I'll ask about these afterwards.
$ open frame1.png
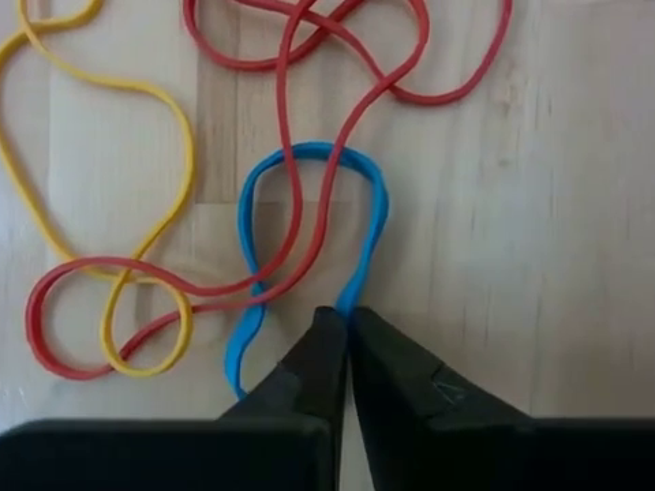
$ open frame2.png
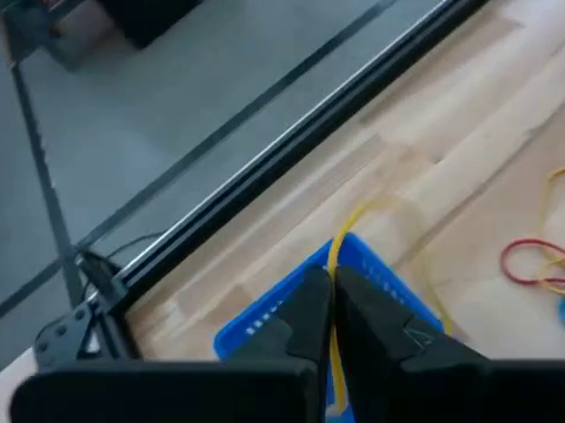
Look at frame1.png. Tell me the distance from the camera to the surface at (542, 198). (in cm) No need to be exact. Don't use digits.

eleven centimetres

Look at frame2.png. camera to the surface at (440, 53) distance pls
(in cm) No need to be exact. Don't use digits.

thirty-six centimetres

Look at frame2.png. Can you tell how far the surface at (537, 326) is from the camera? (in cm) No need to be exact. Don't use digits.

twenty-three centimetres

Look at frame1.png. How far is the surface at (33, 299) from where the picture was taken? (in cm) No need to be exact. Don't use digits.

twelve centimetres

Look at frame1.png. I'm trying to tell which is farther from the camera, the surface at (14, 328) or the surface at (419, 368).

the surface at (14, 328)

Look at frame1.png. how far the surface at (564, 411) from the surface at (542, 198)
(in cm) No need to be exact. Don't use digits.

five centimetres

